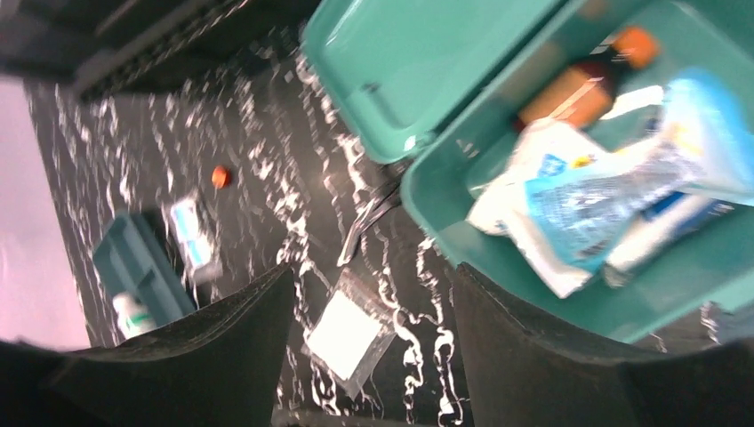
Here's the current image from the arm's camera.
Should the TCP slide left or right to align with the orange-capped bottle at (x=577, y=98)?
For the orange-capped bottle at (x=577, y=98), it's right.
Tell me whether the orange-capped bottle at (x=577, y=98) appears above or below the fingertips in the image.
The orange-capped bottle at (x=577, y=98) appears above the fingertips in the image.
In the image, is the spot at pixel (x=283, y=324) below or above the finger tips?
In the image, the spot at pixel (x=283, y=324) is below the finger tips.
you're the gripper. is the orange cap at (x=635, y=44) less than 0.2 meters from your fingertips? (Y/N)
N.
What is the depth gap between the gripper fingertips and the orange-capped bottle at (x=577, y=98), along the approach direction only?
The orange-capped bottle at (x=577, y=98): 5.9 inches.
